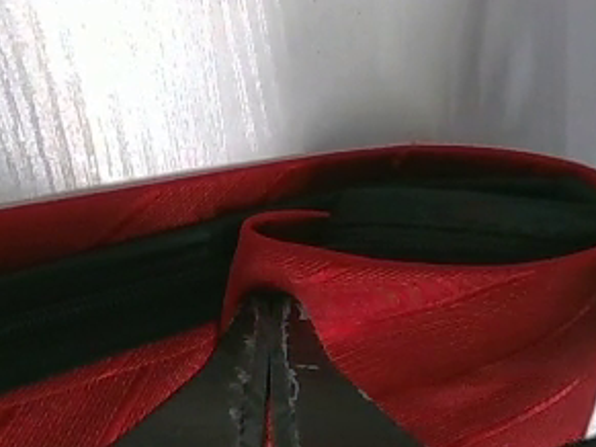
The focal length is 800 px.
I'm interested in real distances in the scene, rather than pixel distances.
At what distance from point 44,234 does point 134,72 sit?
1.15 inches

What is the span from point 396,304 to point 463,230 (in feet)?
0.07

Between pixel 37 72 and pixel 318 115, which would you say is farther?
pixel 318 115

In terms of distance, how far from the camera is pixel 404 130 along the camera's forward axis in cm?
16.9

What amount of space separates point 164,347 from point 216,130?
0.125 ft

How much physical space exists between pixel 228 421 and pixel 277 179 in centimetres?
6.2

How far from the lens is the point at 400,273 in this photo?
0.13 meters

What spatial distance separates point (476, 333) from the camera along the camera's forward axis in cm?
14.1

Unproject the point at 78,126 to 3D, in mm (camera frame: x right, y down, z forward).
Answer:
(-34, -15, 123)

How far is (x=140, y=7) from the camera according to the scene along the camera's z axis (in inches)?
4.86

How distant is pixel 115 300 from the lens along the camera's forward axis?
12.5 cm

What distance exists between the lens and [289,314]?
0.14 m

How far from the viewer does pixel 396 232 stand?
5.80 inches

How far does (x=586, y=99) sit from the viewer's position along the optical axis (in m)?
0.21

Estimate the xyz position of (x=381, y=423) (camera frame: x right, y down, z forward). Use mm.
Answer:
(9, 22, 91)

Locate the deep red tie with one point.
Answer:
(476, 320)

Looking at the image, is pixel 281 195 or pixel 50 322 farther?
pixel 281 195

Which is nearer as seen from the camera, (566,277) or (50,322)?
(50,322)
